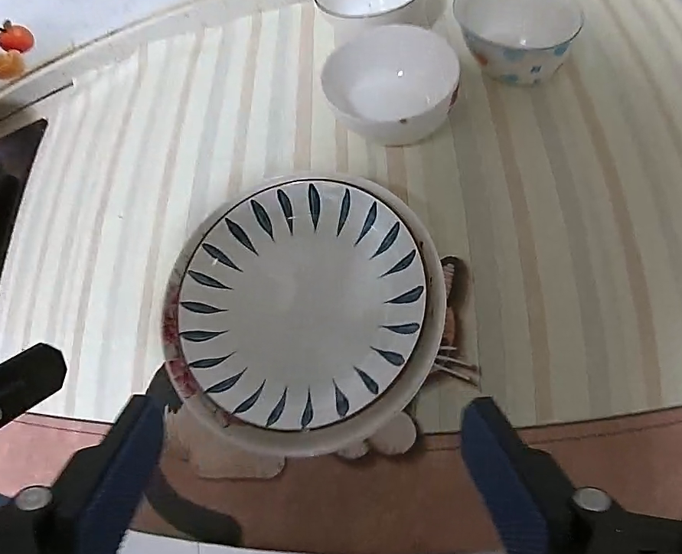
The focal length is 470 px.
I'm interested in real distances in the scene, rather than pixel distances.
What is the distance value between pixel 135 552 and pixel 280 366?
1147 mm

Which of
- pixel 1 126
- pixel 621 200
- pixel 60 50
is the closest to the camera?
pixel 621 200

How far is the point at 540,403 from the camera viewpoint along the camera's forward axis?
29.5 cm

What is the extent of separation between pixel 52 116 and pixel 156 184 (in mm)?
280

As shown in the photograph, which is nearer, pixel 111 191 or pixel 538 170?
pixel 538 170

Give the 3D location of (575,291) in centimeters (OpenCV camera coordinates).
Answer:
(17.1, 1.1, 31.5)

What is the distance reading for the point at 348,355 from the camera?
31.7cm

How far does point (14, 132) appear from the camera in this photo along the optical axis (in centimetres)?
57.1

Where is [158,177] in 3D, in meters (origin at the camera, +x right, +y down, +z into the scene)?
(-0.184, -0.102, 0.450)

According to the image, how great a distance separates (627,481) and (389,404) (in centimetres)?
18.1

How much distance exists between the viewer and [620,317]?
30.0cm

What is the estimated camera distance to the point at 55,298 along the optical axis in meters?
0.431

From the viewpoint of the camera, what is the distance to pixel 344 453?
1.029 feet

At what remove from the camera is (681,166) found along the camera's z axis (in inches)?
12.68

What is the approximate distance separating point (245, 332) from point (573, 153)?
0.301 meters

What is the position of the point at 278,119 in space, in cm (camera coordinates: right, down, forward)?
(-5.9, -15.1, 43.6)

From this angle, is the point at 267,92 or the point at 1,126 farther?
the point at 1,126

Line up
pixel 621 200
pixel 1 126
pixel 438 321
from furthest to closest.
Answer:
1. pixel 1 126
2. pixel 621 200
3. pixel 438 321

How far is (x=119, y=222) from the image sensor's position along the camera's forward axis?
44.1 centimetres

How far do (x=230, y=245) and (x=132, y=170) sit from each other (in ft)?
0.648

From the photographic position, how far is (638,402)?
0.277 meters

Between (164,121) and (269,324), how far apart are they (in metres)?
0.285
